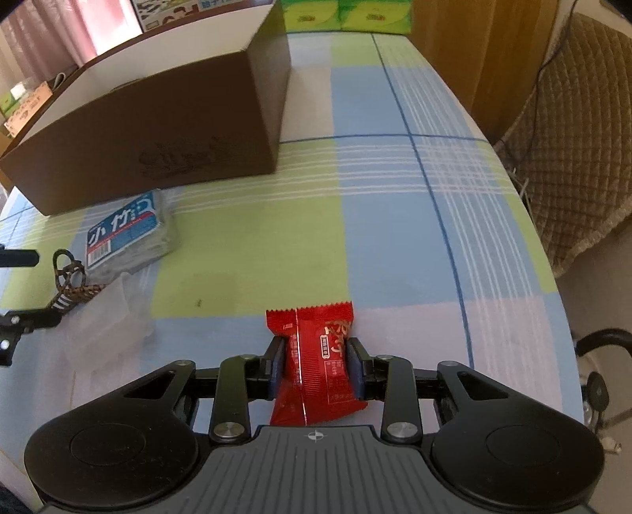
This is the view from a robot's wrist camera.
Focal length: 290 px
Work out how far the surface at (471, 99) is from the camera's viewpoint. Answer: I'd estimate 63.3 centimetres.
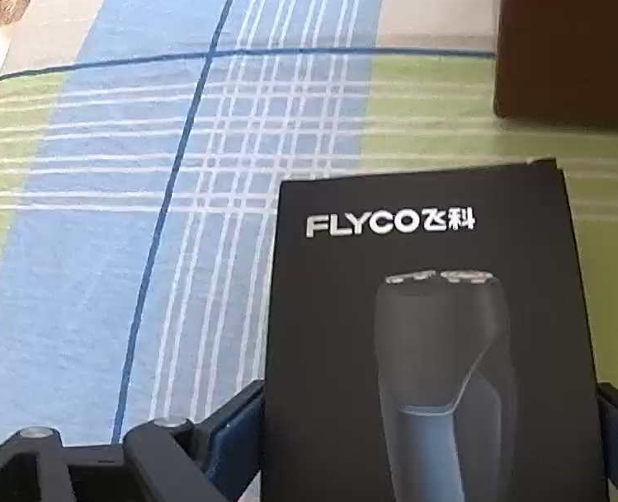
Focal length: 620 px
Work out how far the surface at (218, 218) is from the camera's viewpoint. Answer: I'd estimate 22.4 centimetres.
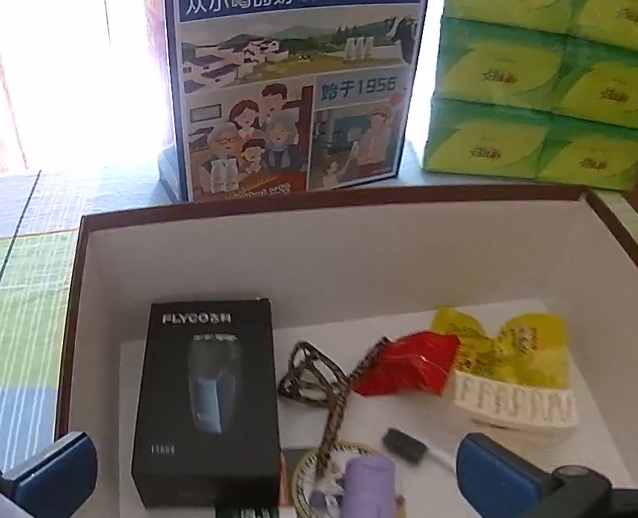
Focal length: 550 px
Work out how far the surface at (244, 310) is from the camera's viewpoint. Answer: I'd estimate 34.7 centimetres.
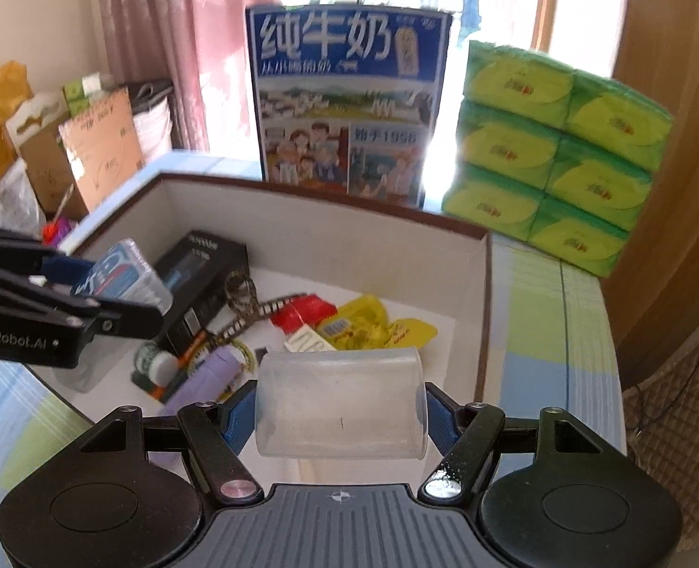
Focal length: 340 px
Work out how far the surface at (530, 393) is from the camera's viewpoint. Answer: I'd estimate 28.4 centimetres.
